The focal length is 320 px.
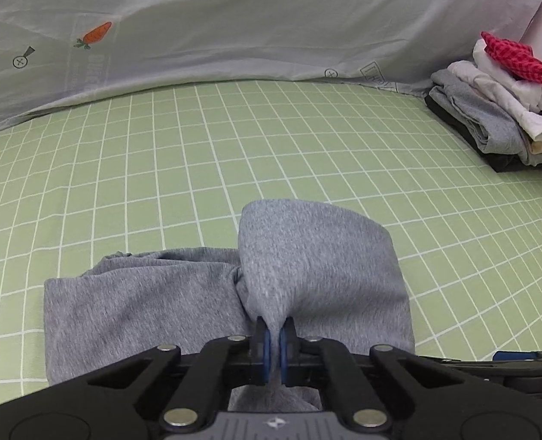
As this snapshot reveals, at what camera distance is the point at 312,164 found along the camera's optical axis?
1.279ft

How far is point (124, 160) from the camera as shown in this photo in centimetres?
35.1

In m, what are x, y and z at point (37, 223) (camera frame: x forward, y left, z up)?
(0.270, 0.244, 0.003)

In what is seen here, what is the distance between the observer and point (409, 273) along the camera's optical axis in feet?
0.953

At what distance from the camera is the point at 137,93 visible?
1.573 ft

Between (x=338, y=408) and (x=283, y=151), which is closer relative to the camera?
(x=338, y=408)

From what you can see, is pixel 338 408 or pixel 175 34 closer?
pixel 338 408

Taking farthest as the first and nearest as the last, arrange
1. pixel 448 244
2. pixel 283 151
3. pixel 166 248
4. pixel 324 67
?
pixel 324 67, pixel 283 151, pixel 448 244, pixel 166 248

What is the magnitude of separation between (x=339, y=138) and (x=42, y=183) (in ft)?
1.314

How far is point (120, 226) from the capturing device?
0.283m

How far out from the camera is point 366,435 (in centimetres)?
5.0

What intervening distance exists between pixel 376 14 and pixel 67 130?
587 mm

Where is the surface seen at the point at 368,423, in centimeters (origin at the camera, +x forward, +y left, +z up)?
(5.3, -2.0, -4.1)

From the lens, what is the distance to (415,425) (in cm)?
5.0

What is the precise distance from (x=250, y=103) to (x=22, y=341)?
17.39 inches

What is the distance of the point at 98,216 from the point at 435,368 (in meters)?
0.310

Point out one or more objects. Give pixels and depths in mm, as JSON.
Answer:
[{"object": "bed", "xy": [318, 160], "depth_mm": 398}, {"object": "grey garment", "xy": [138, 308], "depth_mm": 200}]

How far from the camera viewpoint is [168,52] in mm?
494
